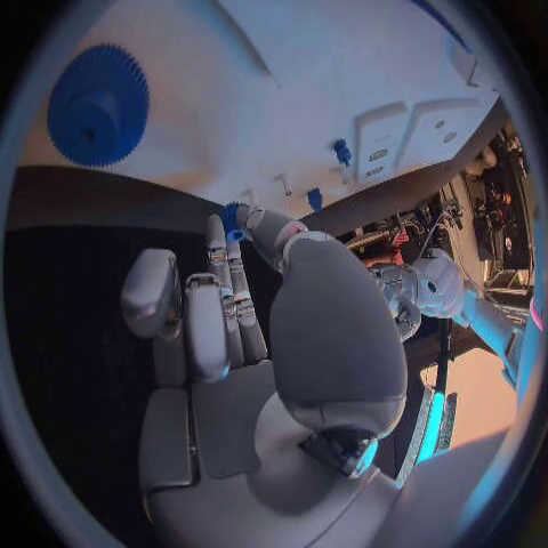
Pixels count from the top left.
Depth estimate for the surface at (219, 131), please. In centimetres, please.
9.0 cm
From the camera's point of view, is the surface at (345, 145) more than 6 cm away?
yes
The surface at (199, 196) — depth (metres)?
0.155 m
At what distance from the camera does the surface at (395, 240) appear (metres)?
1.123 m
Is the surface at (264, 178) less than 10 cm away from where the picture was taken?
no
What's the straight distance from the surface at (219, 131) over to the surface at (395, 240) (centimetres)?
158.1 cm
